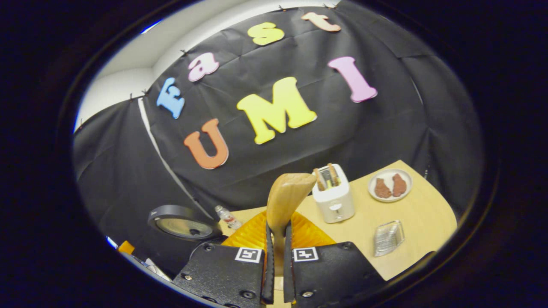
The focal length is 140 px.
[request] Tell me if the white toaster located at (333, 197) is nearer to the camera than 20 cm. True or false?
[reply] false
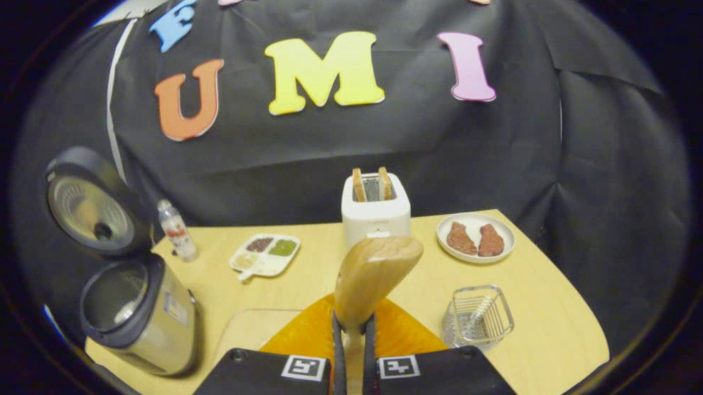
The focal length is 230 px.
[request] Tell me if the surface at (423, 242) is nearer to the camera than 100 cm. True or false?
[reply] true
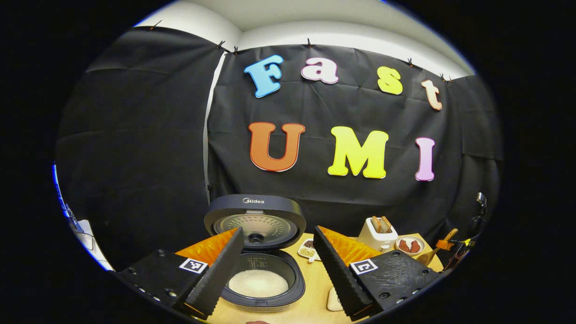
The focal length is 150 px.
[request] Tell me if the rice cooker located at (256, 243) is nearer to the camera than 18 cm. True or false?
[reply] false
